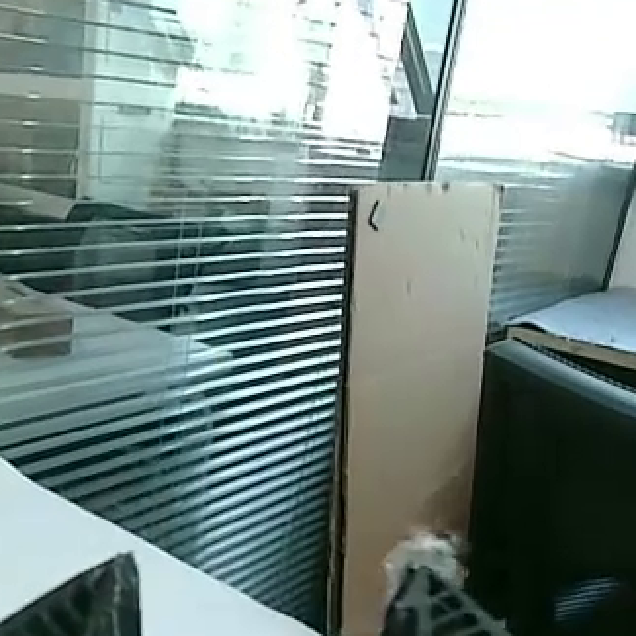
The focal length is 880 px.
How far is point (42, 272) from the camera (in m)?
0.838
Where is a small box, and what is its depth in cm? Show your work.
Location: (24, 321)
Endpoints: (2, 349), (30, 289)
Span in the image = √((30 - 2)² + (349 - 289)²) = 66 px
Actual span ≈ 6.3 cm
Distance from the camera = focal length × actual span / span in the image = 880 × 6.3 / 66 = 84.0 cm
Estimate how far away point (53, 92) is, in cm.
77.8
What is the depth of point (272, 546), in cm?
123.1
